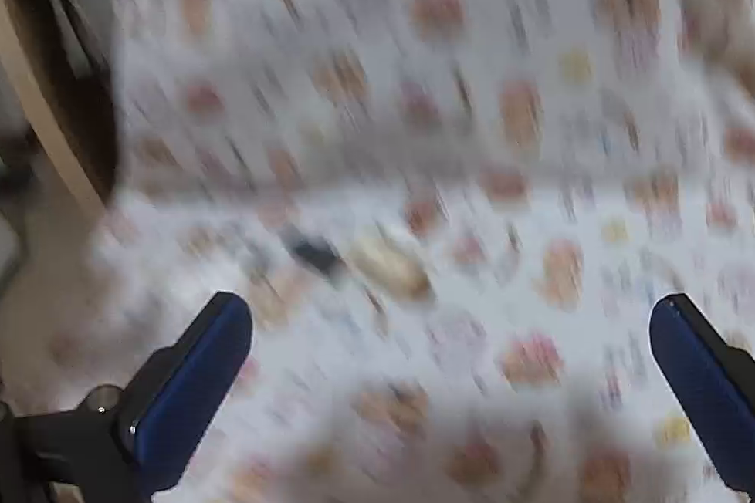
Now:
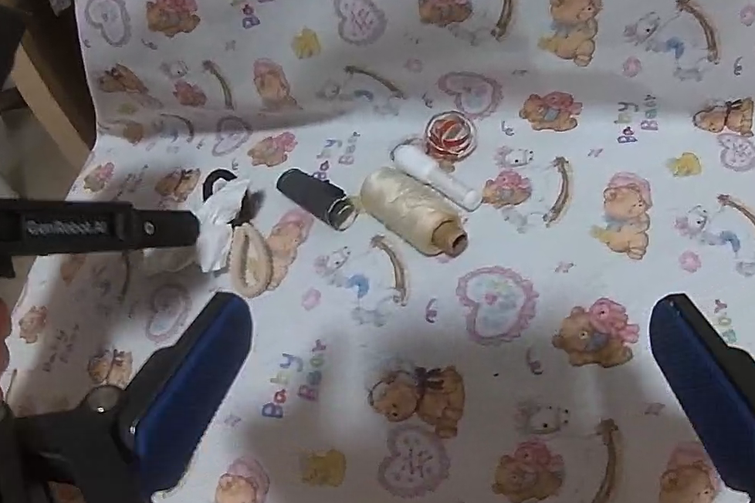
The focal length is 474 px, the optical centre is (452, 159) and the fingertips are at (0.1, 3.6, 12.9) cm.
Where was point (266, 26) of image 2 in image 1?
[278, 116]
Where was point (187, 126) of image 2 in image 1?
[203, 190]
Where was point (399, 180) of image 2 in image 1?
[380, 243]
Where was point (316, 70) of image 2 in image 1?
[317, 154]
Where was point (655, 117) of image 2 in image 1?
[591, 192]
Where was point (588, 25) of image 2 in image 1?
[531, 121]
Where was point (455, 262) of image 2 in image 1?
[425, 309]
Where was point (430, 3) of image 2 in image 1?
[406, 103]
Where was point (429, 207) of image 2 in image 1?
[404, 264]
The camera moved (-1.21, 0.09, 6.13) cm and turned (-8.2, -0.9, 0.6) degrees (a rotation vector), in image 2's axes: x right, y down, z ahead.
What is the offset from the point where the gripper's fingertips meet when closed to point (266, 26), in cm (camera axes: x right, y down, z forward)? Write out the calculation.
In image 1: (278, 116)
Lens distortion: too large to triangulate
Depth ≈ 22.5 cm
Right of the camera ≈ -9.6 cm
Down from the camera ≈ -6.9 cm
Offset = (right, down, depth) − fingertips = (-9.6, -6.9, 22.5) − (0.1, 3.6, 12.9) = (-9.7, -10.5, 9.6) cm
Is that point where the fingertips would close? no
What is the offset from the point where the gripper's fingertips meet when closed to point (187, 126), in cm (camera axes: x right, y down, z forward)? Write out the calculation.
In image 1: (203, 190)
Lens distortion: too large to triangulate
Depth ≈ 30.6 cm
Right of the camera ≈ -19.2 cm
Down from the camera ≈ -2.5 cm
Offset = (right, down, depth) − fingertips = (-19.2, -2.5, 30.6) − (0.1, 3.6, 12.9) = (-19.3, -6.1, 17.7) cm
Is that point where the fingertips would close? no
